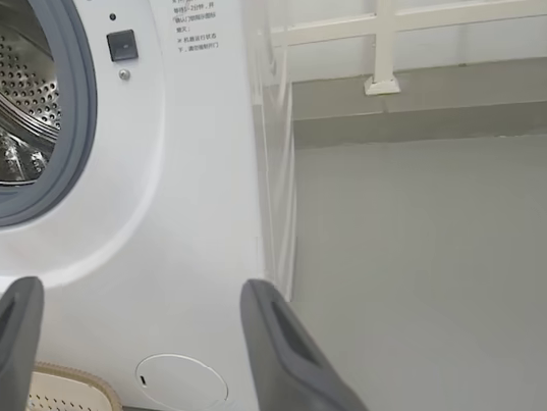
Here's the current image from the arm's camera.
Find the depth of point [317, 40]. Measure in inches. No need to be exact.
44 in from the camera.

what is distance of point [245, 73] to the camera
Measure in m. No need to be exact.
I'd say 0.36 m.

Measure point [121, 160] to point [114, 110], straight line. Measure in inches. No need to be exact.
I get 2 in.

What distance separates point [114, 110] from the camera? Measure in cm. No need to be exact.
Around 39 cm.

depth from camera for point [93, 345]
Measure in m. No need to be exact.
I'd say 0.52 m.

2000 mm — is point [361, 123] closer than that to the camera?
Yes.

